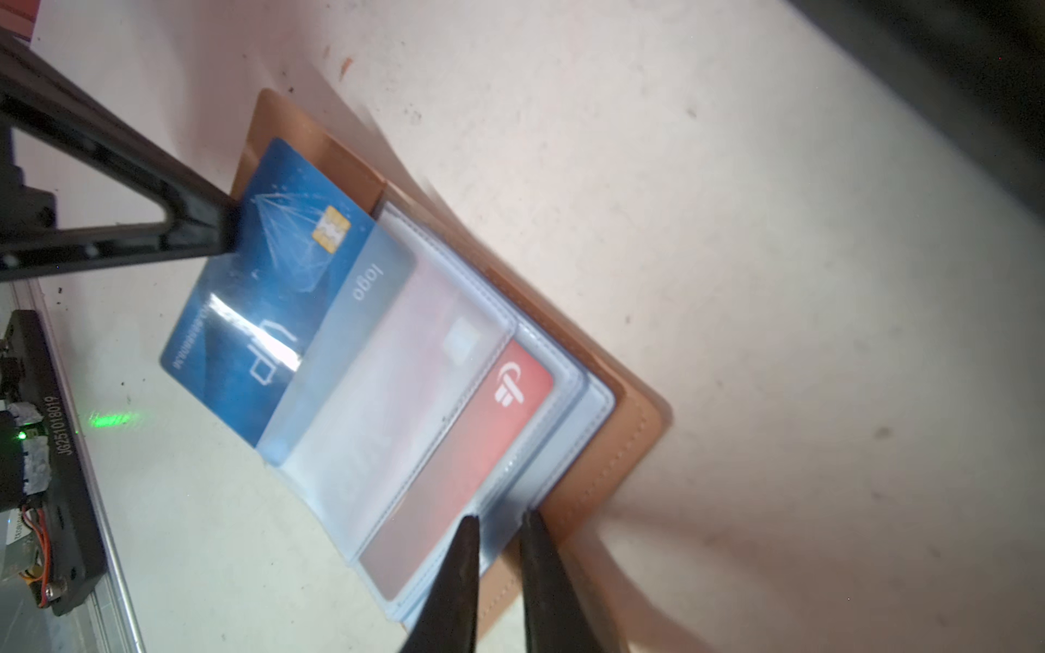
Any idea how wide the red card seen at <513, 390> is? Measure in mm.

15 millimetres

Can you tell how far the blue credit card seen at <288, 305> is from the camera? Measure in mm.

112 millimetres

